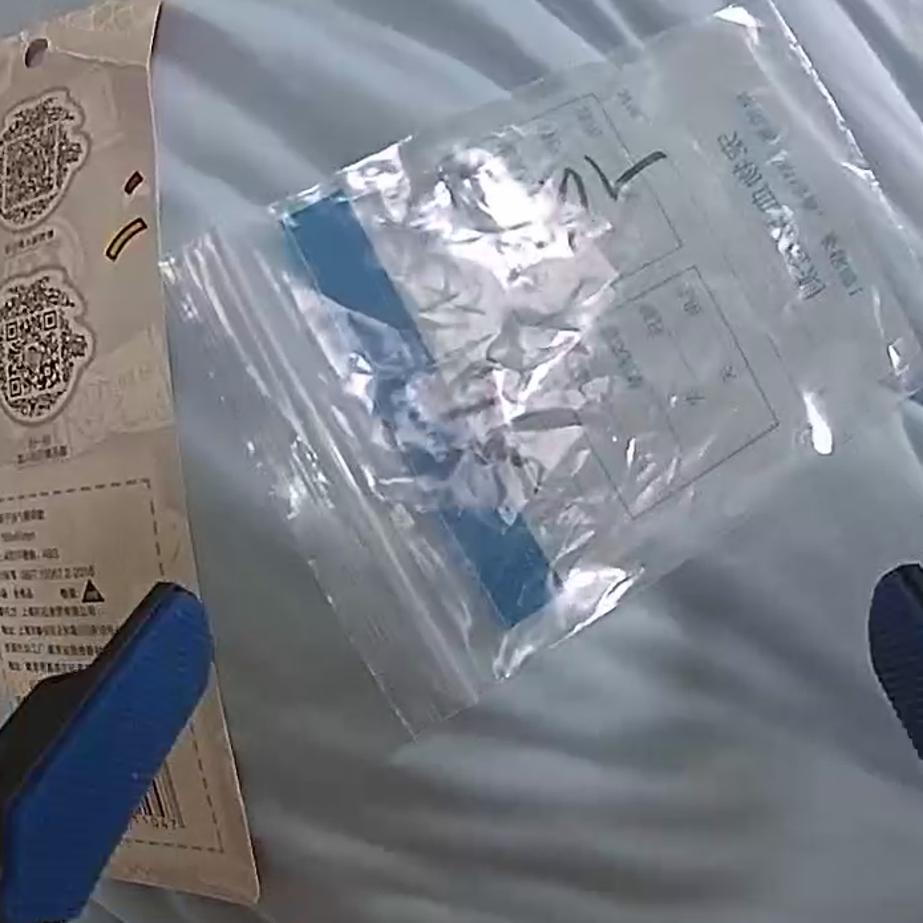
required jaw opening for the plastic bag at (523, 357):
10 cm
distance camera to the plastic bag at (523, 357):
16 cm
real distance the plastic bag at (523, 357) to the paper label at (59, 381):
10 cm
